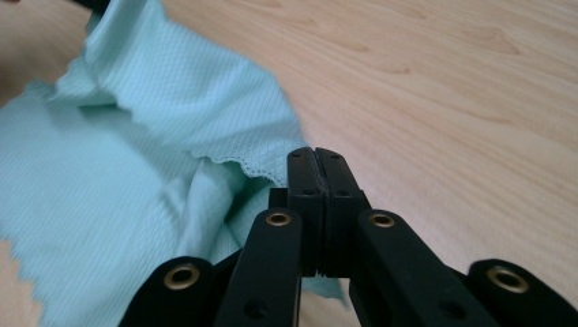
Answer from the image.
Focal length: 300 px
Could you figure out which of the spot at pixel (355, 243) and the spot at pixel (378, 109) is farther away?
The spot at pixel (378, 109) is further.

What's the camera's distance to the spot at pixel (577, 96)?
177 mm, roughly.

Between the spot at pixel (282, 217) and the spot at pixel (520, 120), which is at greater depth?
The spot at pixel (520, 120) sits farther back.

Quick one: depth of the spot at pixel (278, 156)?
Approximately 135 mm.

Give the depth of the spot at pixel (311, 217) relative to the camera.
79 mm.

